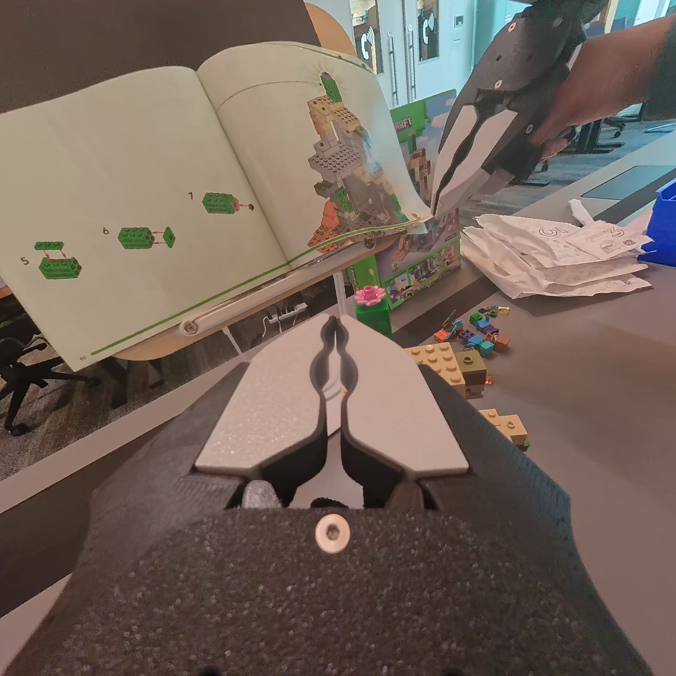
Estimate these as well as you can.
Question: The point at (352, 57) — depth? A rough figure will do.
Answer: around 11 inches

Question: Based on this photo, what's the distance between the point at (544, 415) and the point at (177, 255)? A rough figure will do.
Answer: around 15 inches

Question: distance camera the point at (471, 282)
A rough figure will do.
Answer: around 20 inches

Question: The point at (158, 450) and the point at (387, 635): which of them is farther from the lens?
Answer: the point at (158, 450)

